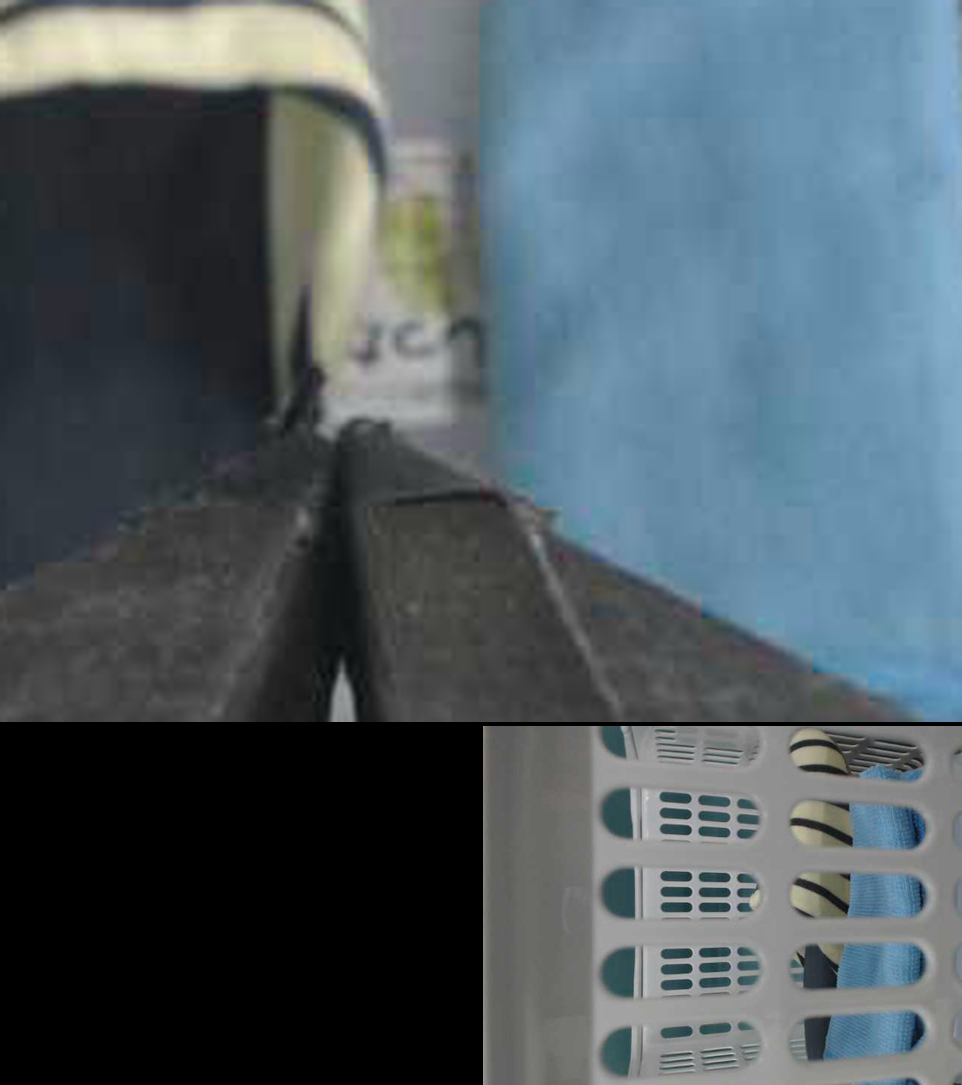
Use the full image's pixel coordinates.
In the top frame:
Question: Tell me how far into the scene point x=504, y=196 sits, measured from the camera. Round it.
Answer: Maybe 36 centimetres.

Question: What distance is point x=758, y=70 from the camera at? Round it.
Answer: Depth: 36 centimetres.

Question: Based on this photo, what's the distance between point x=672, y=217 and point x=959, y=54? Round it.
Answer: About 5 centimetres, straight-line.

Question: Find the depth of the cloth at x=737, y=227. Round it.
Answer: It's 35 centimetres away.

